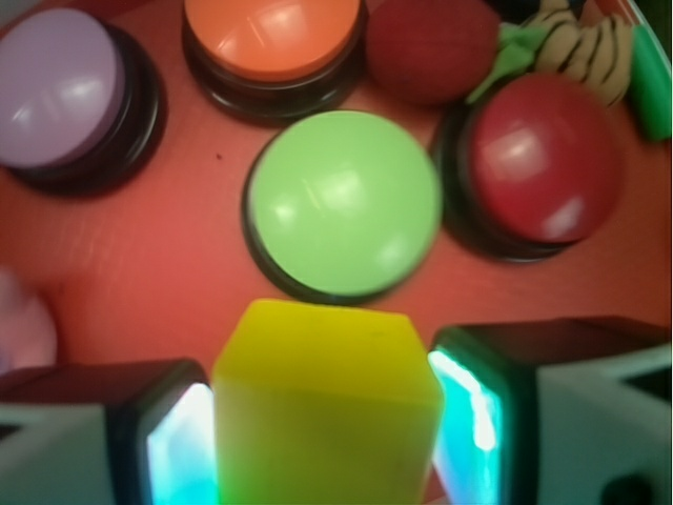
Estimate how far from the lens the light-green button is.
~13.1 centimetres
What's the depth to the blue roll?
Can't see any blue roll
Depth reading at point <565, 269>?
~17.2 centimetres
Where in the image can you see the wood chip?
Not in this picture
